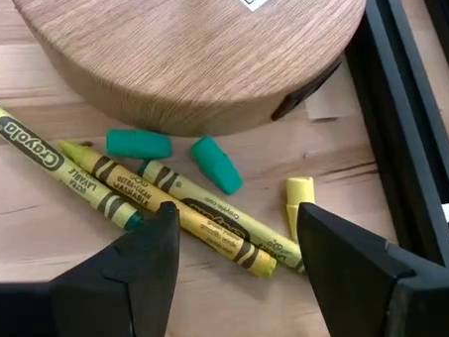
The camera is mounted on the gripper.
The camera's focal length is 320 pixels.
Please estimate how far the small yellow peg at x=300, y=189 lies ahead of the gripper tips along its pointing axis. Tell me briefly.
About 0.7 in, forward only.
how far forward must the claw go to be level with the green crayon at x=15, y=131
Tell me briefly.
The green crayon at x=15, y=131: 0.8 in.
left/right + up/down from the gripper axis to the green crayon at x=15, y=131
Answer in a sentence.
3.3 in left and 0.9 in up should do it.
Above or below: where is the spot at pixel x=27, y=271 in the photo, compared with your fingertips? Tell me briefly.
In the photo, the spot at pixel x=27, y=271 is below the fingertips.
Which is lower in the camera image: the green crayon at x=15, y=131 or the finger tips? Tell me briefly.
In the camera image, the finger tips appear lower than the green crayon at x=15, y=131.
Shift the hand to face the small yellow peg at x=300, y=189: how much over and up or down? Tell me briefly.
0.9 in right and 0.0 in up, roughly.
